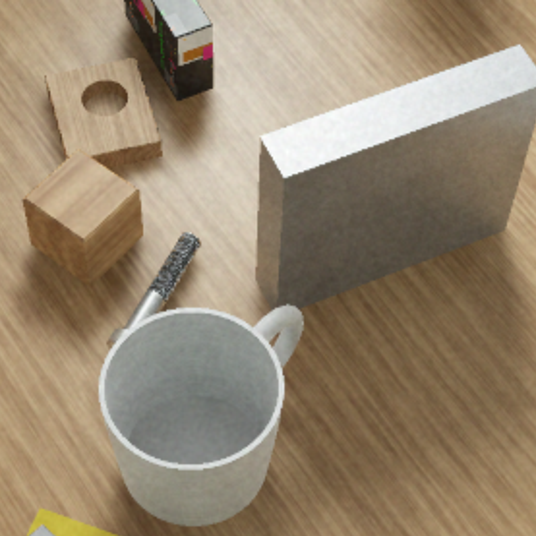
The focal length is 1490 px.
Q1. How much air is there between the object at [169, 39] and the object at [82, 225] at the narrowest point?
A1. approx. 8 cm

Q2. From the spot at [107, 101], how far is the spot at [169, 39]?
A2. approx. 6 cm

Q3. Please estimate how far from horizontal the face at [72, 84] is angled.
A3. approx. 1 deg

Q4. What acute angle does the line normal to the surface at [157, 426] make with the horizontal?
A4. approx. 90 deg

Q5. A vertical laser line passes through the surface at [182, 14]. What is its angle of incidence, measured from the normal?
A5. approx. 0 deg

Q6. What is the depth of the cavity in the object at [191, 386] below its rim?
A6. approx. 7 cm

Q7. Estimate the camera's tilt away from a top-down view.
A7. approx. 34 deg

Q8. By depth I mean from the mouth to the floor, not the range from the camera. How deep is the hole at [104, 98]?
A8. approx. 1 cm

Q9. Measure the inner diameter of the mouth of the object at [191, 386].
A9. approx. 8 cm

